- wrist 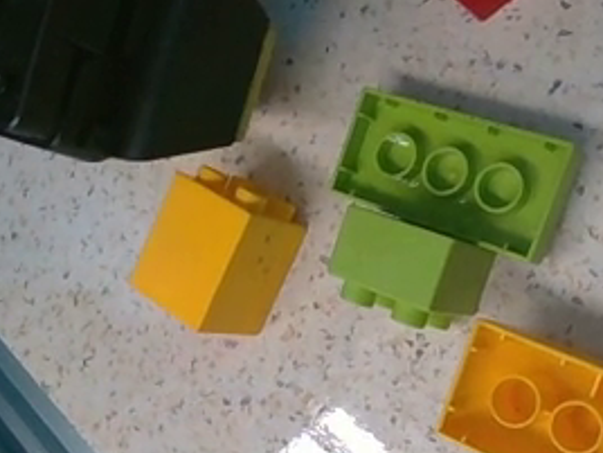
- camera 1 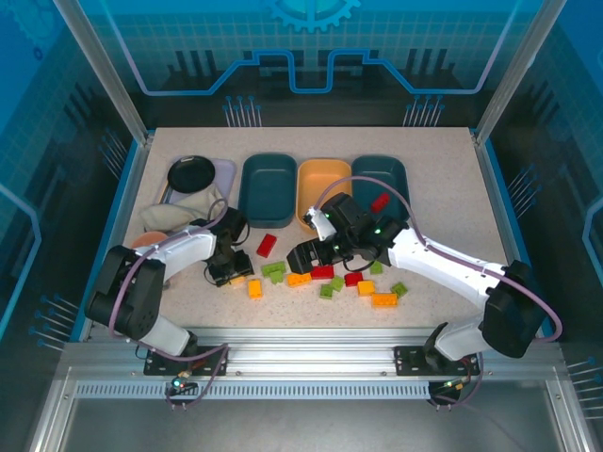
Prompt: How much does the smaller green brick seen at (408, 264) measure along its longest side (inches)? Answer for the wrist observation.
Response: The longest side of the smaller green brick seen at (408, 264) is approximately 1.6 inches.

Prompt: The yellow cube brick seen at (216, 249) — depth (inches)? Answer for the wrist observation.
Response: Looking through the camera, the yellow cube brick seen at (216, 249) is about 9.9 inches away.

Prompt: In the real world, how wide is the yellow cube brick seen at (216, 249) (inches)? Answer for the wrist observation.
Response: A grasp on the yellow cube brick seen at (216, 249) requires a jaw opening of about 1.7 inches.

